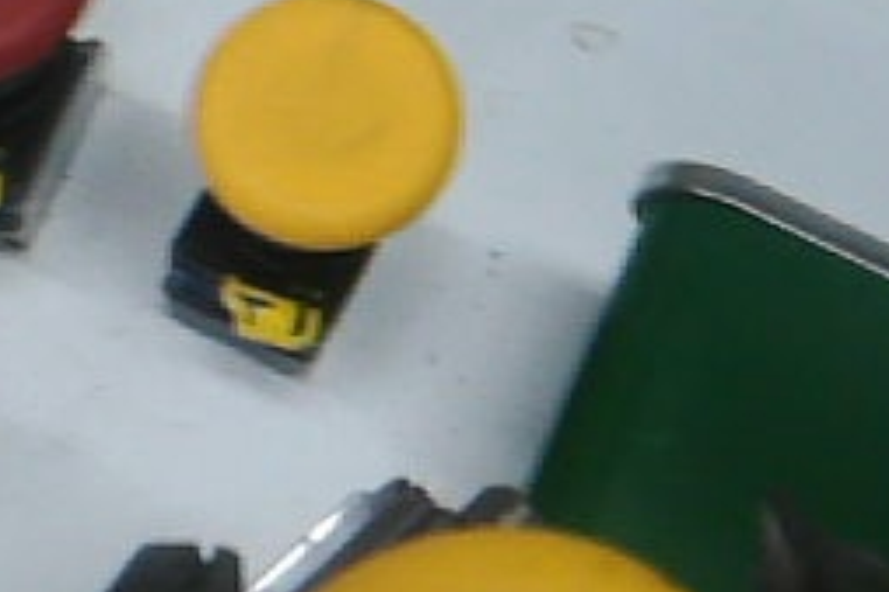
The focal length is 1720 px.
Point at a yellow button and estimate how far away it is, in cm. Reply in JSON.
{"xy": [327, 113], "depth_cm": 23.9}
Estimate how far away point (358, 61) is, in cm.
24.2
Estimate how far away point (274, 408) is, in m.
0.30
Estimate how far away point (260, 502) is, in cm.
29.5
